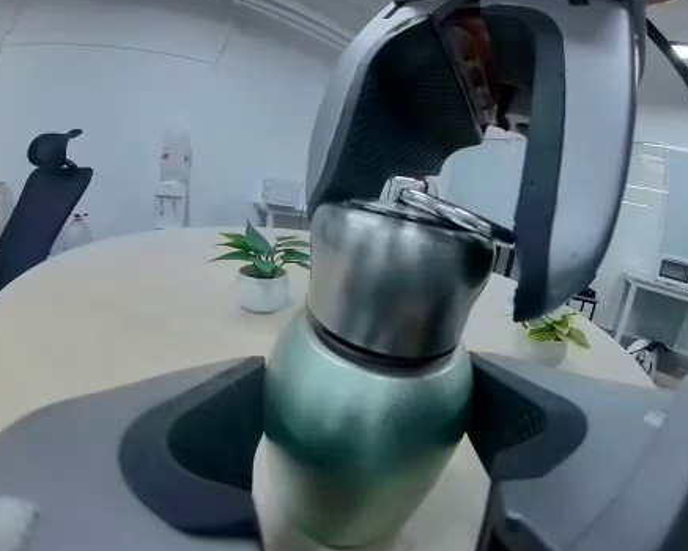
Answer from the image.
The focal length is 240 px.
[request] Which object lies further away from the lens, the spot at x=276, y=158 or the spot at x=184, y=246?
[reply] spot at x=276, y=158
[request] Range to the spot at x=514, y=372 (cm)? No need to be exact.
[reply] 8
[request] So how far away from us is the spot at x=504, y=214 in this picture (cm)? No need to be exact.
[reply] 298
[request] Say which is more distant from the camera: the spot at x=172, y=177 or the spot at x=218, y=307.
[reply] spot at x=172, y=177
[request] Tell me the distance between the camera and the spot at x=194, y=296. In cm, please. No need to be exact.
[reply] 26
